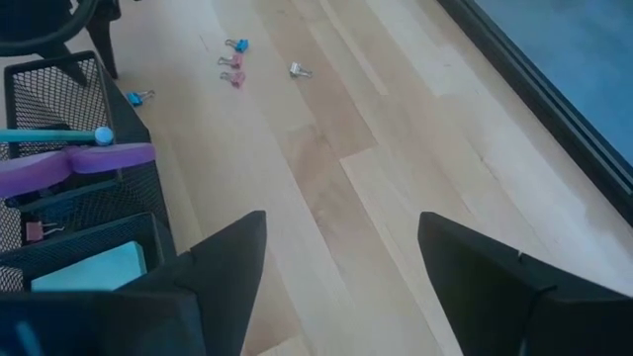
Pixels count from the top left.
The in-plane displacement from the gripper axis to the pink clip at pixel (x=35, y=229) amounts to 23.1cm left and 7.0cm down.
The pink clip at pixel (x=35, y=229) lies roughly 27.0cm from the fingertips.
